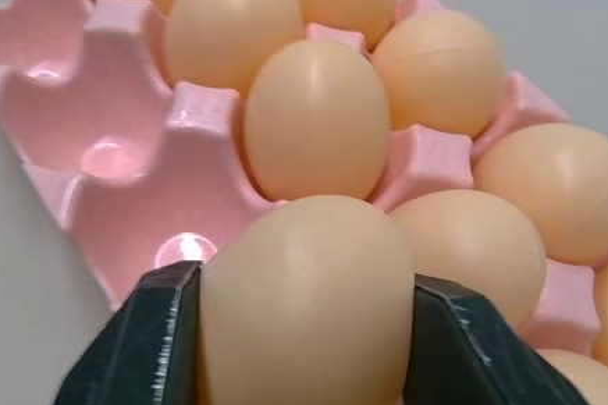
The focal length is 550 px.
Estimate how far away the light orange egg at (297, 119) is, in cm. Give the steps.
Physical span ≈ 3.6 cm
Edge pixels: (245, 121), (387, 118)
Span in the image = √((387 - 245)² + (121 - 118)²) = 142 px
Distance = focal length · physical span / span in the image = 550 · 3.6 / 142 = 13.9 cm
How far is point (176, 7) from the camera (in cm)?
15.6
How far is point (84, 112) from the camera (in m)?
0.17
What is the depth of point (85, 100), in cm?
16.9
